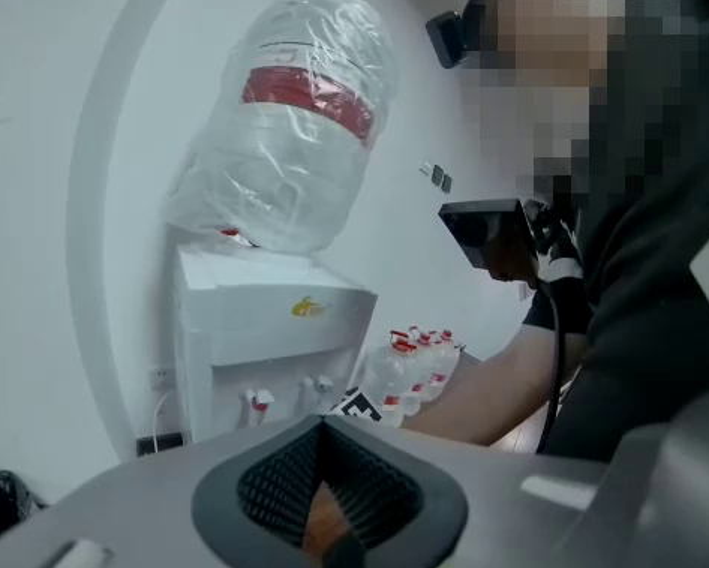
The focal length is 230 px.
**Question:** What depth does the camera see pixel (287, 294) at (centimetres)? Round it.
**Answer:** 24

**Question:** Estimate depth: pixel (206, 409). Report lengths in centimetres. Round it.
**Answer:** 20

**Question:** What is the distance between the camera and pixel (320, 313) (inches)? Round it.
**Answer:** 11

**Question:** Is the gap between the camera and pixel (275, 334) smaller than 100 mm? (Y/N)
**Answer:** N.

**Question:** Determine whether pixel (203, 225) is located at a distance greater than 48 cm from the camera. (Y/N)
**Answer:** N.

